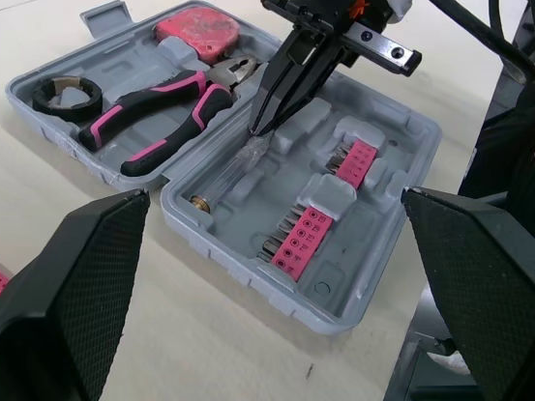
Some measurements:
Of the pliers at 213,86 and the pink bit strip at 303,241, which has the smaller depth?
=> pink bit strip
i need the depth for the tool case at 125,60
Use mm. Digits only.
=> 288
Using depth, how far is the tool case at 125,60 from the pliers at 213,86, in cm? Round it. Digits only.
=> 7
